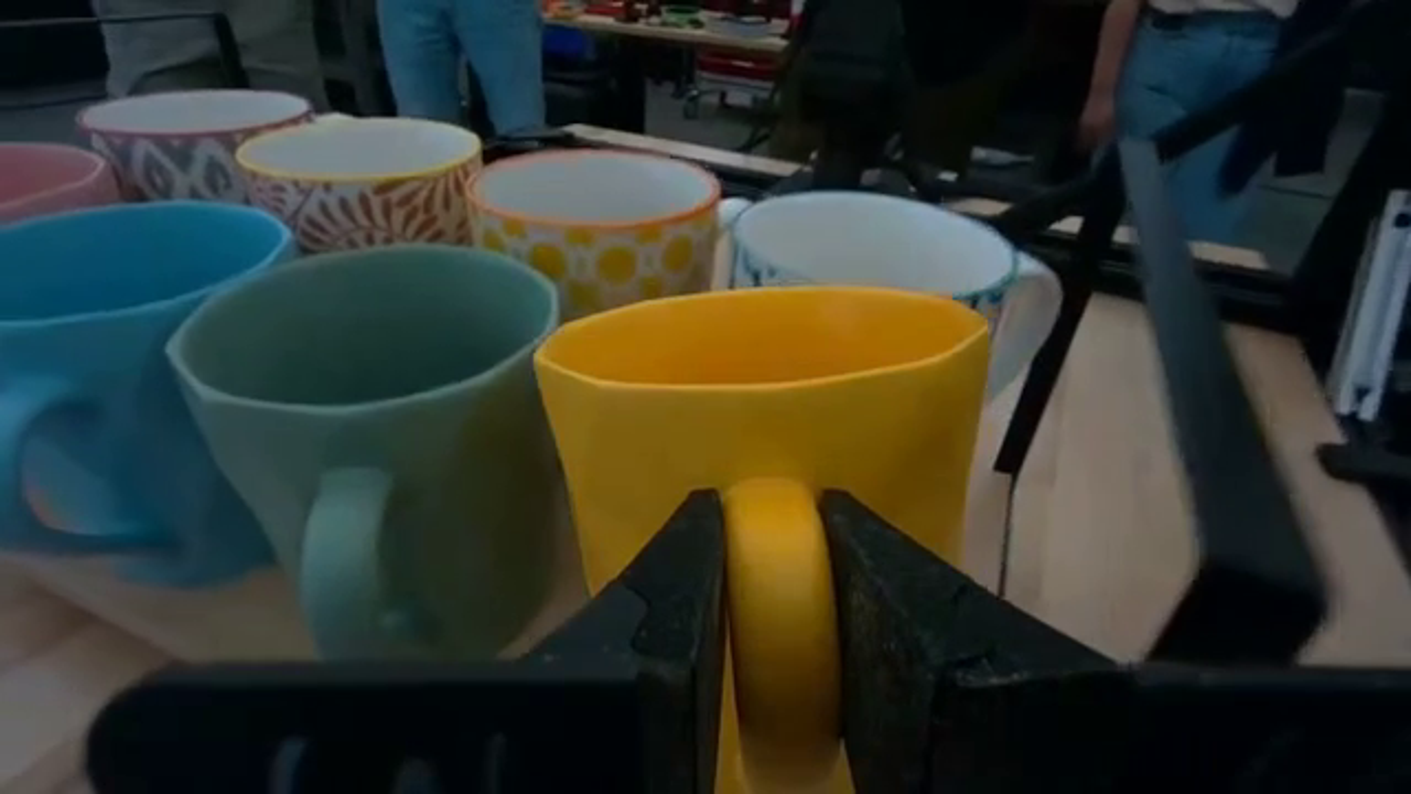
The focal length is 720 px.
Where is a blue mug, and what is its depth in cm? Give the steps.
Pixel: (115, 267)
Endpoints: (147, 204), (147, 583)
Size in pixels = 583 − 204 = 379 px
Real size ≈ 12.1 cm
Distance = focal length × real size ÷ size in pixels = 720 × 12.1 ÷ 379 = 23.0 cm
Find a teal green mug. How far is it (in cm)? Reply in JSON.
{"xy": [356, 362], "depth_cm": 21.7}
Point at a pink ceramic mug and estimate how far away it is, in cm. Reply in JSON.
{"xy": [60, 168], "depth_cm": 26.6}
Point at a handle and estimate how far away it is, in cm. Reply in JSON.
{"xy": [785, 664], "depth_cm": 8.6}
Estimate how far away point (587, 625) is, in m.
0.065
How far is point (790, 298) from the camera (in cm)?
18.0
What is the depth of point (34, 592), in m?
0.272
